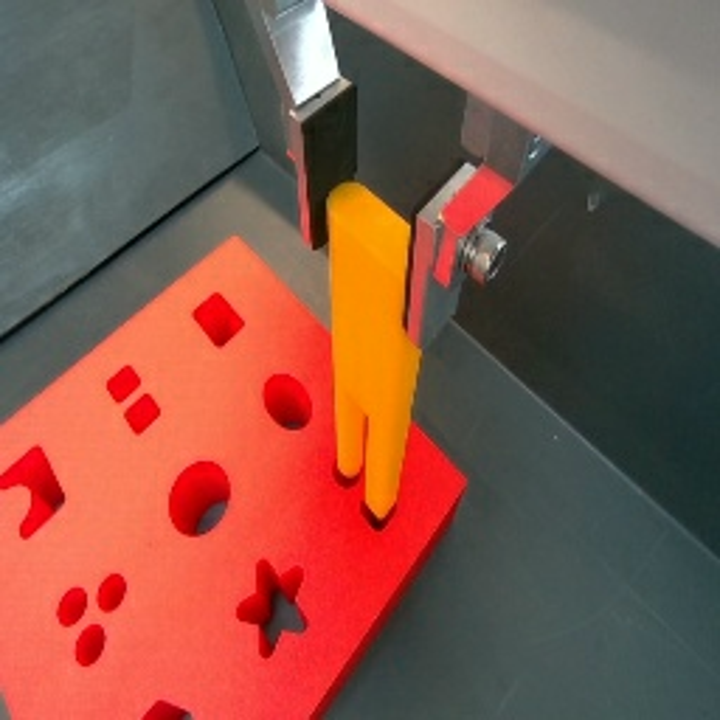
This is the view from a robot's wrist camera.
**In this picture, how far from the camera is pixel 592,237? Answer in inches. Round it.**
11 in

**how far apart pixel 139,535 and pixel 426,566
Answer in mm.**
177 mm

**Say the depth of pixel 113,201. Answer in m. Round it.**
0.41 m

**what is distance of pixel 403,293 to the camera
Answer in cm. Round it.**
13 cm

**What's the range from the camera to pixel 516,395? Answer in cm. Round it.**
35 cm

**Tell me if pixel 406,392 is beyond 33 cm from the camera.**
nope

